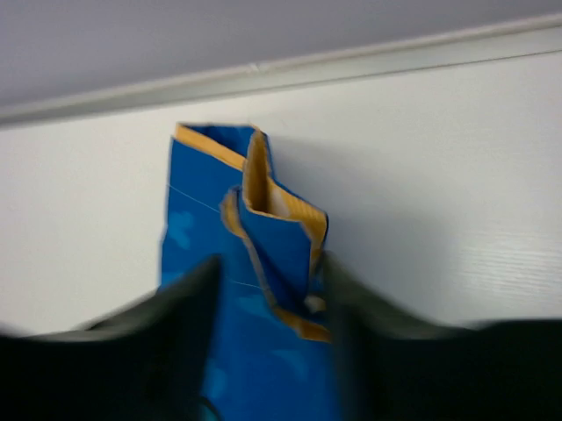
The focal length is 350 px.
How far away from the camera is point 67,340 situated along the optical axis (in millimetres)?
74

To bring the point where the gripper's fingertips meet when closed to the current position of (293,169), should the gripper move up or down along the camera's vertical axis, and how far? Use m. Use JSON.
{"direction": "up", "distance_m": 0.062}

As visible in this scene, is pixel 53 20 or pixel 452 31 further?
pixel 53 20

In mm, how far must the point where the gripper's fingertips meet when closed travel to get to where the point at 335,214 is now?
183

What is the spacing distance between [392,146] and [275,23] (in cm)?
15.7

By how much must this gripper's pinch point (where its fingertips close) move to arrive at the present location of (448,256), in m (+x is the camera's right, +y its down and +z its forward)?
(0.141, 0.016, 0.133)

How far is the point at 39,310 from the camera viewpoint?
1.534ft

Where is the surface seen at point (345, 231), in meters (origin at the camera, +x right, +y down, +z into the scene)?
(0.057, 0.017, 0.317)

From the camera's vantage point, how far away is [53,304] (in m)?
0.459

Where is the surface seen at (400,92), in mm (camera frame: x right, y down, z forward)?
(107, -109, 312)

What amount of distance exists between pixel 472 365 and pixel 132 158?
44.1 cm

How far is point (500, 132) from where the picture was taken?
0.277 metres

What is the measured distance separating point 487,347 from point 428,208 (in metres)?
0.248

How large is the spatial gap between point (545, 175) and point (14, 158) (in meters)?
0.679

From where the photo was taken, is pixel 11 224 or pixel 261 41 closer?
pixel 261 41

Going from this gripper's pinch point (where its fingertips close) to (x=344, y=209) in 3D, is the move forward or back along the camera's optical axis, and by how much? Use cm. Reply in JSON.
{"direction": "forward", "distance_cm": 17.1}

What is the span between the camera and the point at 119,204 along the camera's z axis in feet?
1.417

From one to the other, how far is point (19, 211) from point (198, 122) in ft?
1.088

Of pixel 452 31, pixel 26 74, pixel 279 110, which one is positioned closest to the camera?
pixel 452 31

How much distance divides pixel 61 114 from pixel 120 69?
14.2 centimetres

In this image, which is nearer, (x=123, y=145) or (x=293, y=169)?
(x=293, y=169)

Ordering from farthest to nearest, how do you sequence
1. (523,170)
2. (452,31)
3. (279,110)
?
(279,110), (452,31), (523,170)

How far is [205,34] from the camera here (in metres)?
0.347

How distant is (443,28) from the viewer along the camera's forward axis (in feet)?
0.981

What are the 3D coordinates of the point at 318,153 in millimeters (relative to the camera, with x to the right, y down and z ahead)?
(34, -57, 336)

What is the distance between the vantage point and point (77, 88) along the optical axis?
49.7 cm

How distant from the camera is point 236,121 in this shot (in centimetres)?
37.9
